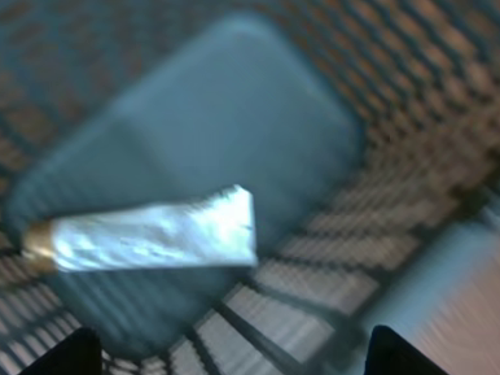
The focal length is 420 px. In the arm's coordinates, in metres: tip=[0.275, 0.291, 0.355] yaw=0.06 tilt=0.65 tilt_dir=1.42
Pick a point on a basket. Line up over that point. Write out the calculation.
Basket: at (35, 94)
Where the gripper would land: (171, 292)
Gap right in the picture ≈ -0.109 m
Gap up in the picture ≈ 0.148 m
Picture right, in the arm's axes = (cos(yaw), sin(yaw)) = (cos(0.06), sin(0.06)) = (0.998, 0.060)
Picture up, in the arm's axes = (-sin(yaw), cos(yaw)) = (-0.060, 0.998)
Move = gap right × picture right + gap up × picture up = -0.109 × (0.998, 0.060) + 0.148 × (-0.060, 0.998) = (-0.118, 0.141) m
Target = tip + move = (0.275, 0.291) + (-0.118, 0.141) = (0.157, 0.432) m
Distance to move = √((-0.118)² + 0.141²) = 0.184 m
Lined up already (within 0.02 m)? 0.184 ≥ 0.02, so no
